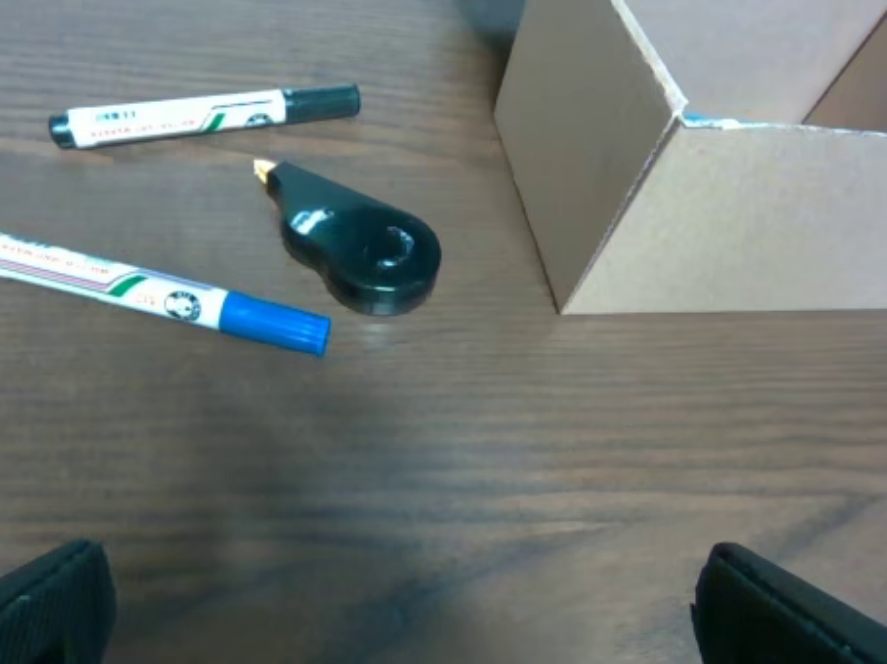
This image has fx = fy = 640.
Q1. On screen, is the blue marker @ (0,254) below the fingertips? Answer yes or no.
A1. No

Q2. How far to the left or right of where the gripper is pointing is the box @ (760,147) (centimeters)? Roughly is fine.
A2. right: 11

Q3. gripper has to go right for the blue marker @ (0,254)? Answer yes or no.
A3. No

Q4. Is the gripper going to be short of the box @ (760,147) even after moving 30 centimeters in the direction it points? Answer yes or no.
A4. No

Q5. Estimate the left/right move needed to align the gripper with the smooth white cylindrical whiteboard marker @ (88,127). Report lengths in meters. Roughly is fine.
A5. left: 0.13

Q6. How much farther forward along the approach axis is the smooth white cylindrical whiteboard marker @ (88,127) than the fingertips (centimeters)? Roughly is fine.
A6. 21

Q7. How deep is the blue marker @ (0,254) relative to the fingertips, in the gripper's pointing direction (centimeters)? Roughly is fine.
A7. 15

